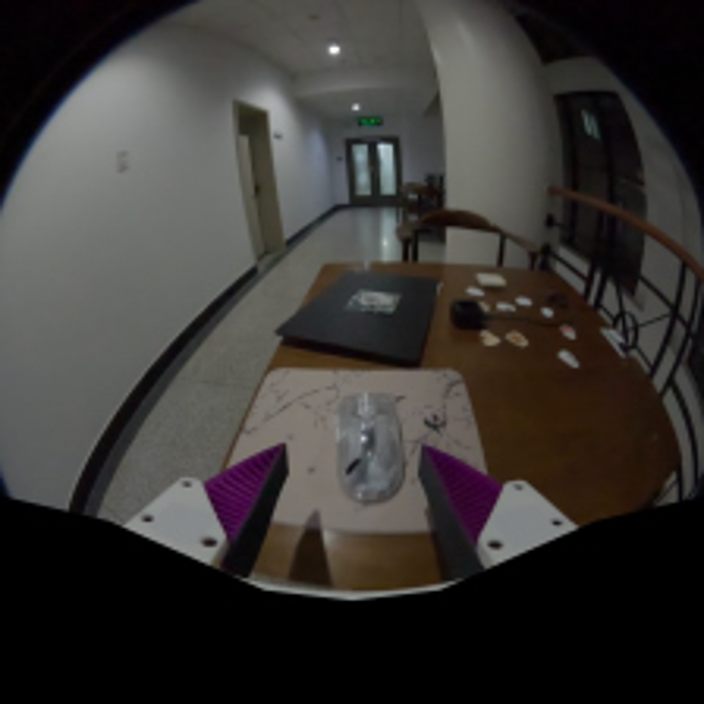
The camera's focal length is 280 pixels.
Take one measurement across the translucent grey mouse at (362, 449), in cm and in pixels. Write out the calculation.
Actual size ≈ 6.2 cm
Edge pixels: (337, 449), (403, 449)
Apparent size = 403 - 337 = 66 px
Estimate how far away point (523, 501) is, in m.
0.080
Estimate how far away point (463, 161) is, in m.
1.270
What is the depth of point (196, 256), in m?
1.861
